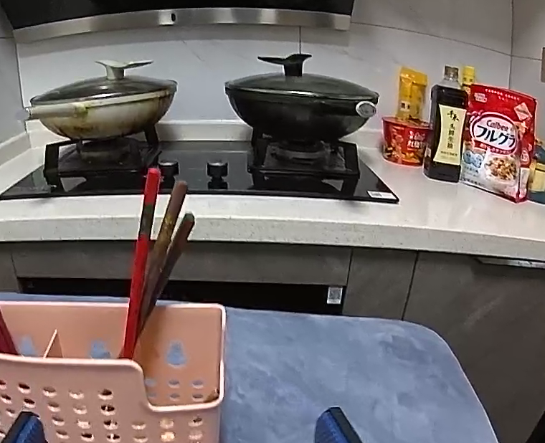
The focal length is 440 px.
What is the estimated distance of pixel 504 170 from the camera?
94.3 cm

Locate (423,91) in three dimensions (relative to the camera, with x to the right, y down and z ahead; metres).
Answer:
(0.435, -0.377, 1.179)

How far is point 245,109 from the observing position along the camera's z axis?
2.890 ft

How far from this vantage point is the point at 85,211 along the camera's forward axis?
0.695 metres

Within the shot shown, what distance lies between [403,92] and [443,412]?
96.6cm

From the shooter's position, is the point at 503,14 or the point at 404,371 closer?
the point at 404,371

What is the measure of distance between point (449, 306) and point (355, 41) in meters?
0.750

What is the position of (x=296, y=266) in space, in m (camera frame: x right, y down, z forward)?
(0.040, 0.073, 0.735)

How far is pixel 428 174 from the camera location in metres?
1.022

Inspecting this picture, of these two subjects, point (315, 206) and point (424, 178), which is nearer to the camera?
point (315, 206)

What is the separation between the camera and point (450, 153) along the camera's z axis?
3.220ft

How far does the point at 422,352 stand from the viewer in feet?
1.654

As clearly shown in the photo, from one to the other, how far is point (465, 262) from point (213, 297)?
459 millimetres

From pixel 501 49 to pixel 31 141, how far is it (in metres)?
1.445

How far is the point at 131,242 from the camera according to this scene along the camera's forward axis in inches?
27.50

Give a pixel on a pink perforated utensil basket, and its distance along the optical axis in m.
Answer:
(106,405), 0.247 m

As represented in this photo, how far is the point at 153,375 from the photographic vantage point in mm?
313

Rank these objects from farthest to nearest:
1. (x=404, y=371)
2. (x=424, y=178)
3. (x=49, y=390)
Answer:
1. (x=424, y=178)
2. (x=404, y=371)
3. (x=49, y=390)
